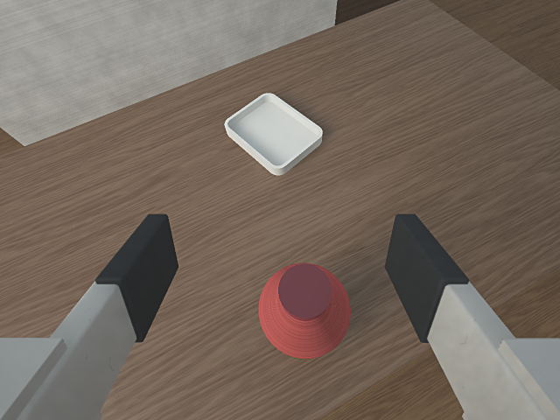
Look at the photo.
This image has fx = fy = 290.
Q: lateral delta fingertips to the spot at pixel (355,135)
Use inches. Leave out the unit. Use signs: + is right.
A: +4.7
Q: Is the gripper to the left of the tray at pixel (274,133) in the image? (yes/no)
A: no
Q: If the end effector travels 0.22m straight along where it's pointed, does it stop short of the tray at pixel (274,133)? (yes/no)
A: yes
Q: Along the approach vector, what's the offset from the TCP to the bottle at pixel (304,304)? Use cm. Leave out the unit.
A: 3.6
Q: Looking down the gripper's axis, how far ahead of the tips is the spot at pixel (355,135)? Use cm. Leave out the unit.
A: 38.6
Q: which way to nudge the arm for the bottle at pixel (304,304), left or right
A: right
